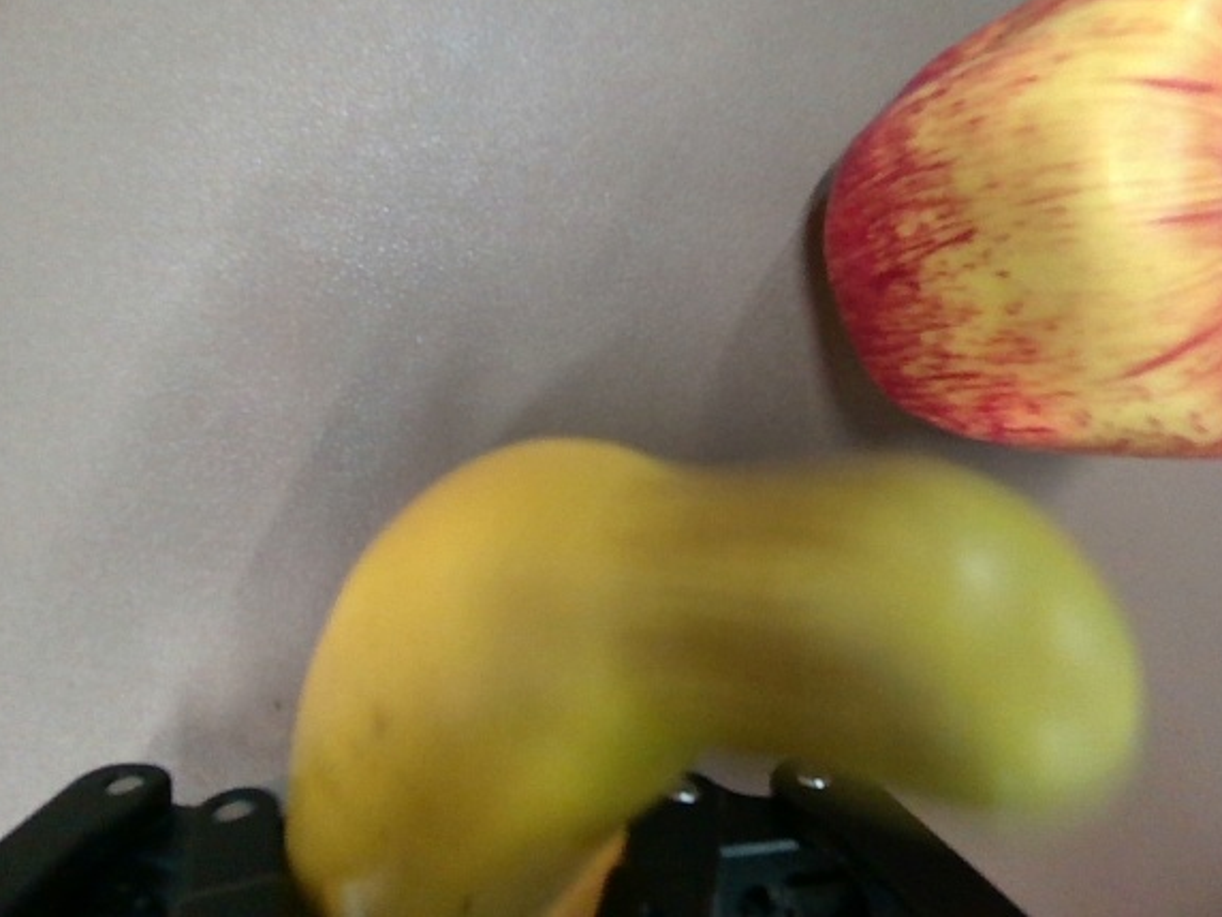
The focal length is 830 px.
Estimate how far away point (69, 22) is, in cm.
12.8
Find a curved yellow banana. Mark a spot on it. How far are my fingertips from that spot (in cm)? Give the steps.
Where the fingertips would meet: at (516, 726), depth ≈ 16.4 cm
Curved yellow banana: at (691, 685), depth ≈ 13.4 cm
Forward = object depth − fingertip depth = 13.4 − 16.4 = -3.0 cm
Right of the fingertips ≈ 3.0 cm
Down from the fingertips ≈ -1.8 cm
Straight-line distance = √(forward² + right² + down²) = √((-3.0)² + 3.0² + (-1.8)²) = 4.6 cm
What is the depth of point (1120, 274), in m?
0.09
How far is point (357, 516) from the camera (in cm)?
14.0
